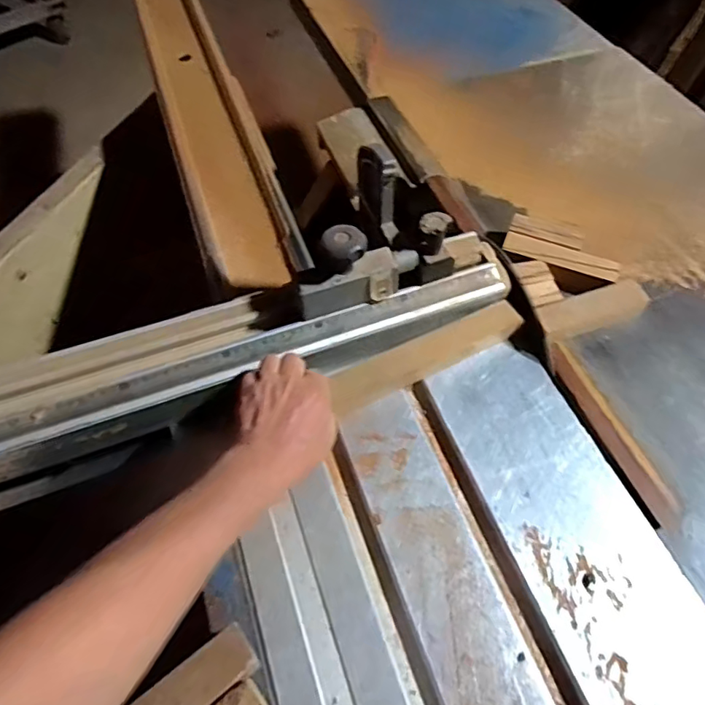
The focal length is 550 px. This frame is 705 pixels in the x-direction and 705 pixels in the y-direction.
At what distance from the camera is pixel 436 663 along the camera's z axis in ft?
1.572

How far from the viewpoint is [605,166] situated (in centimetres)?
80.7

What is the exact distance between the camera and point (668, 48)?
6.457 ft

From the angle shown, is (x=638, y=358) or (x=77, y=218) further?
(x=77, y=218)

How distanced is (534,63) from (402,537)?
92.8 centimetres

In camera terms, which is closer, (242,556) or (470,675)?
(470,675)

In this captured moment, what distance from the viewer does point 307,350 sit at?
1.943 feet

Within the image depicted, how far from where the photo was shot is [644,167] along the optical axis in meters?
0.798

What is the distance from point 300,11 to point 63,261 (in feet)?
2.451

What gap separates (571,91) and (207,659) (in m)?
0.994

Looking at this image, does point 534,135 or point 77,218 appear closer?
point 534,135

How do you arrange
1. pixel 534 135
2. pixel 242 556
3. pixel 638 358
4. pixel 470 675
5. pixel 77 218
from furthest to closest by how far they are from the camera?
pixel 77 218 → pixel 534 135 → pixel 638 358 → pixel 242 556 → pixel 470 675

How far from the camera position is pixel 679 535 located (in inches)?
20.41

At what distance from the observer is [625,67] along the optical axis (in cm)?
95.4

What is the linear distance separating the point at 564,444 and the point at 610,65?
80.4cm

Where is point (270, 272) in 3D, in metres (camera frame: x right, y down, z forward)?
(-0.126, -0.127, 0.860)

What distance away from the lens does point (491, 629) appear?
0.487 m

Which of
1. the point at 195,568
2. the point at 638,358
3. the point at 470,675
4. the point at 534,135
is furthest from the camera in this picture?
the point at 534,135

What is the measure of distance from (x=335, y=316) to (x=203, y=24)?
1.054m

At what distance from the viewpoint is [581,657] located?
1.549ft

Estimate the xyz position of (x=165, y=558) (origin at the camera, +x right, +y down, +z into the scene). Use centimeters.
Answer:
(-12.5, 13.9, 39.9)

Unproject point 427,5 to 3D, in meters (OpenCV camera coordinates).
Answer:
(0.165, -0.769, 1.146)

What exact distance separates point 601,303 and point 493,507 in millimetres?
280
